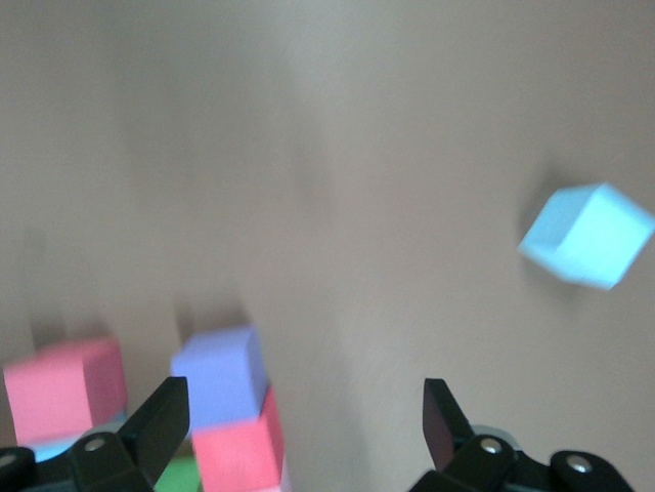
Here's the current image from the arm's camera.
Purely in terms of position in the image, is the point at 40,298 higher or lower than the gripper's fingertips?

higher

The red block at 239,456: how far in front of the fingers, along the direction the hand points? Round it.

about 5 in

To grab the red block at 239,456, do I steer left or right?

left

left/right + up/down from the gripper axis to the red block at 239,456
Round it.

2 in to the left; 4 in down

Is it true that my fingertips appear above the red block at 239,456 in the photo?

yes

